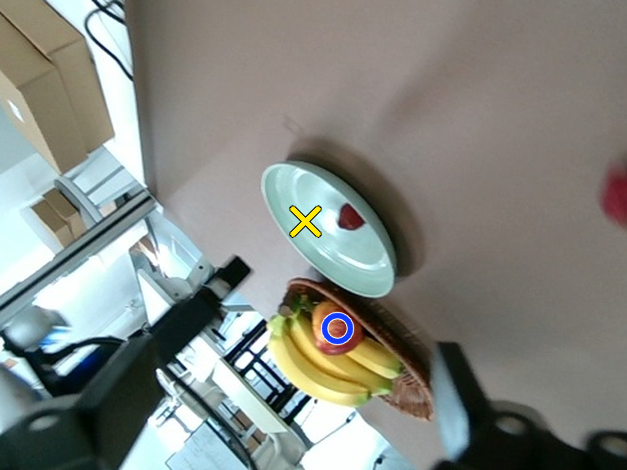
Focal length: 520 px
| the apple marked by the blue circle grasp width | 3 inches |
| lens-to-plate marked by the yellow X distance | 25 inches |
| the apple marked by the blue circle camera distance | 27 inches |
